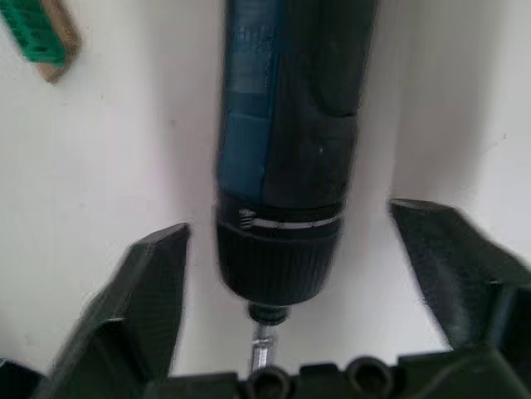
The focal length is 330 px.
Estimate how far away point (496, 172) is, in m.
0.089
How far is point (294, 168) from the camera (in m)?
0.078
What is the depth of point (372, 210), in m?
0.101
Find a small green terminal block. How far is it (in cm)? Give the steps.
Pixel: (26, 18)
Edge pixels: (16, 40), (49, 23)
Size in pixels = √((49 - 16)² + (40 - 23)²) = 37 px
Real size ≈ 1.3 cm
Depth = focal length · real size / size in pixels = 330 · 1.3 / 37 = 11.6 cm
